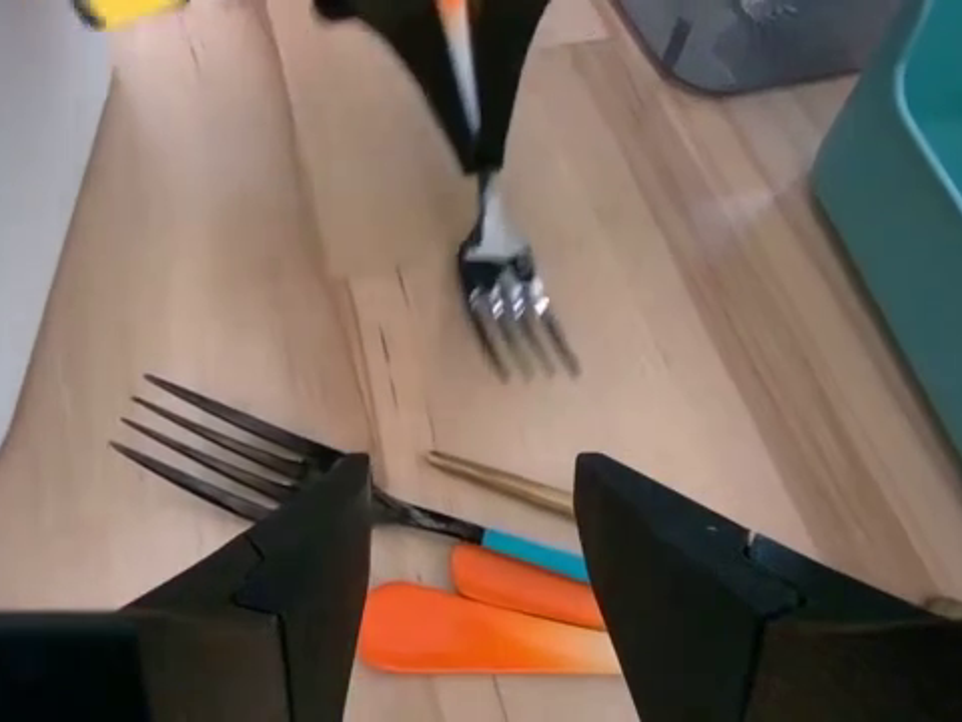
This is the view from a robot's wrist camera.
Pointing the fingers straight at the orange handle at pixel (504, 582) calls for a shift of 1.0 cm right and 5.4 cm down.
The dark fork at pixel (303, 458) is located 8.1 cm from the end effector's fingertips.
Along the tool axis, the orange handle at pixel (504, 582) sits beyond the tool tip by 3.9 cm.
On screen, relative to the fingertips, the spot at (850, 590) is lower.
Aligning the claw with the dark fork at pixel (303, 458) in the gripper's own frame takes 4.3 cm left and 3.0 cm down.
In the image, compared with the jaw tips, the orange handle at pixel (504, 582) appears lower.
